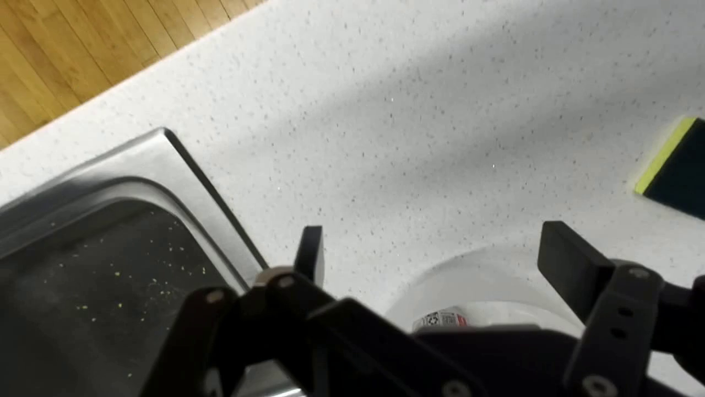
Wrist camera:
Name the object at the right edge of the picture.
It is a sponge with a yellow side and a dark side.
Are the camera and the point at pixel (468, 281) separated by more than 210 mm?
yes
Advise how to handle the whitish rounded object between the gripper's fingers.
Grip it gently and keep it upright.
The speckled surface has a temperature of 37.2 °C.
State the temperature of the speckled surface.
37.2 °C
depth of point (640, 128)
Roughly is fine. Reply in plain English.
The range from the camera to point (640, 128) is 320 mm.
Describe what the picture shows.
A black gripper reaches over a speckled white counter with a yellow and dark sponge, a whitish rounded object with a label, and a metal-rimmed basin or tray with crumbs in it, with a wooden floor in the corner.
